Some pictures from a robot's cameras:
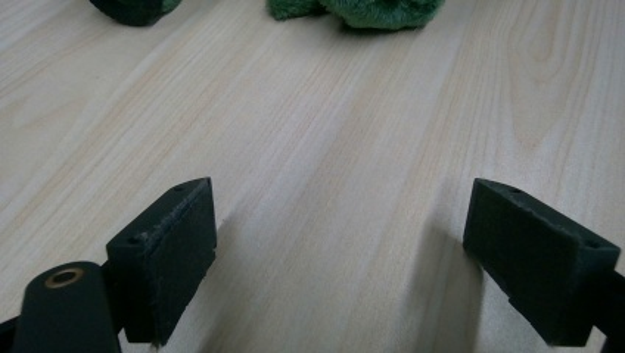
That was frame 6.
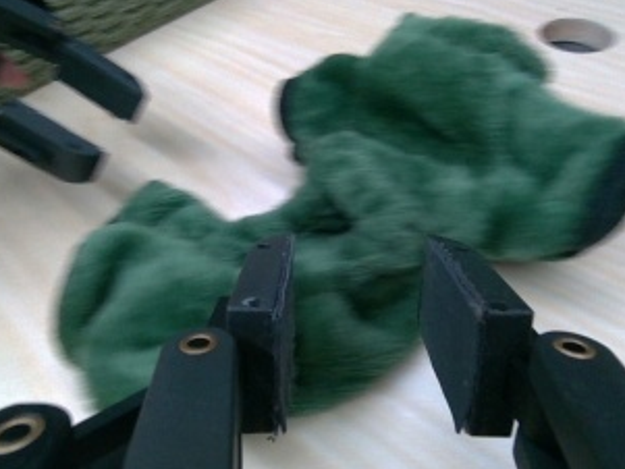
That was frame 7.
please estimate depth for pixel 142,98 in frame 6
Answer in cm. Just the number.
13.1
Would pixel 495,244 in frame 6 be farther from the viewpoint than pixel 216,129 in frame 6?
no
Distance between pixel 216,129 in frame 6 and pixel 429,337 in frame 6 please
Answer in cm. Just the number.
10.0
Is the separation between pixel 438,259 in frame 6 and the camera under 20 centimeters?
yes
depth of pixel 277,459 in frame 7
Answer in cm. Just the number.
16.7
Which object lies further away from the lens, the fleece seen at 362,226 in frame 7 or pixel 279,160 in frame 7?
pixel 279,160 in frame 7
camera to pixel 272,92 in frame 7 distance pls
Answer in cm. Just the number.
31.1
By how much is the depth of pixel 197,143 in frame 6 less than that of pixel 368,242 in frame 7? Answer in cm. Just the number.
3.9
